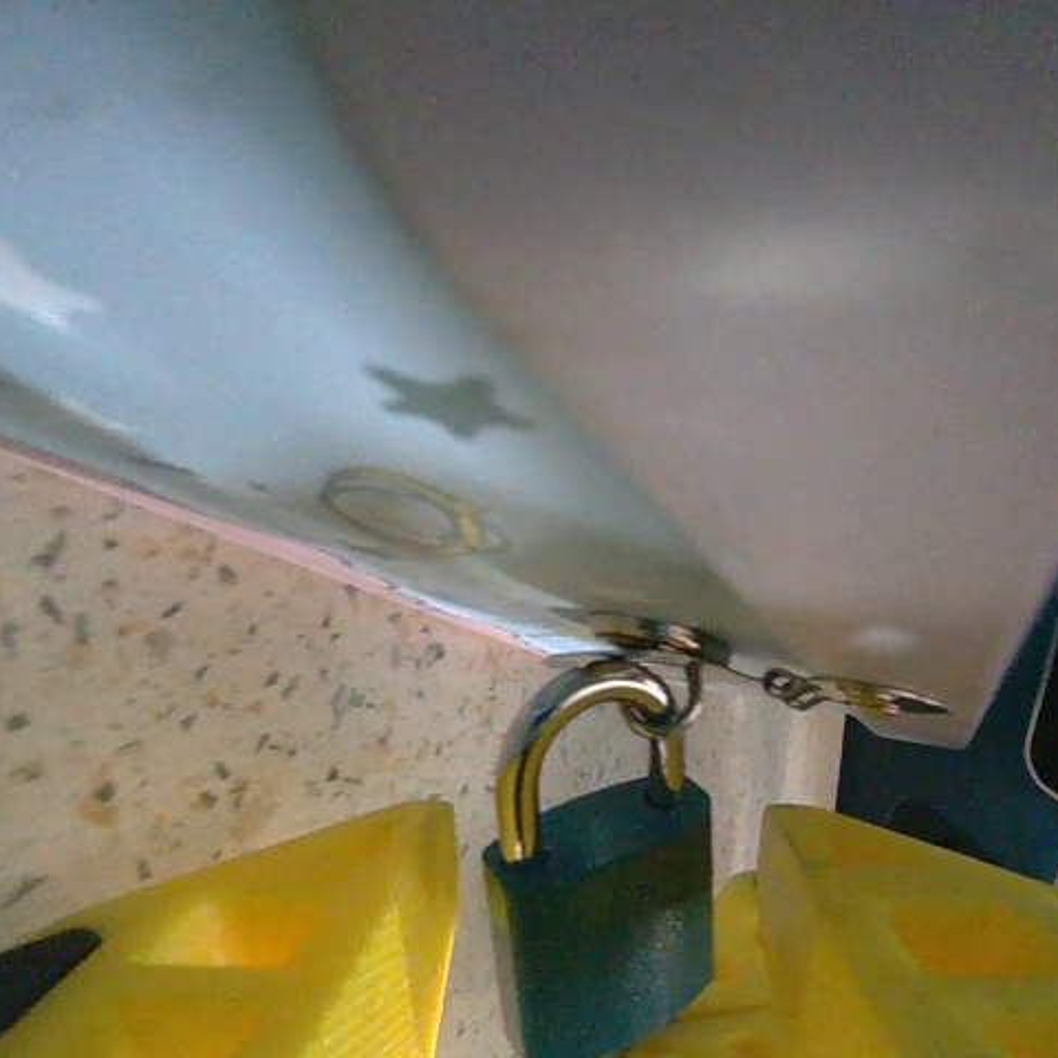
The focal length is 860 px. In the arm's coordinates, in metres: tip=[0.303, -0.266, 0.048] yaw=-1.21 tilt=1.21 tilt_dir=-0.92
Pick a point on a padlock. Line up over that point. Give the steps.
Padlock: at (600, 913)
Where the gripper would land: (606, 843)
Offset right in the picture ≈ -0.006 m
Offset up in the picture ≈ -0.003 m
Picture right, in the arm's axes = (cos(yaw), sin(yaw)) = (cos(-1.21), sin(-1.21)) = (0.353, -0.936)
Picture up, in the arm's axes = (-sin(yaw), cos(yaw)) = (0.936, 0.353)
Move = offset right × picture right + offset up × picture up = -0.006 × (0.353, -0.936) + (-0.003) × (0.936, 0.353) = (-0.005, 0.005) m
Target = tip + move = (0.303, -0.266) + (-0.005, 0.005) = (0.298, -0.261) m
Length of the move = √((-0.005)² + 0.005²) = 0.007 m
Lined up before the move (within 0.02 m)? 0.007 < 0.02, so yes
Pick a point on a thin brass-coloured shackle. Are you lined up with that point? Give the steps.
Thin brass-coloured shackle: at (521, 792)
Where the gripper would land: (606, 843)
Offset right in the picture ≈ -0.010 m
Offset up in the picture ≈ 0.010 m
Picture right, in the arm's axes = (cos(yaw), sin(yaw)) = (cos(-1.21), sin(-1.21)) = (0.353, -0.936)
Picture up, in the arm's axes = (-sin(yaw), cos(yaw)) = (0.936, 0.353)
Move = offset right × picture right + offset up × picture up = -0.010 × (0.353, -0.936) + 0.010 × (0.936, 0.353) = (0.006, 0.013) m
Target = tip + move = (0.303, -0.266) + (0.006, 0.013) = (0.309, -0.253) m
Length of the move = √(0.006² + 0.013²) = 0.014 m
Lined up (within 0.02 m)? 0.014 < 0.02, so yes
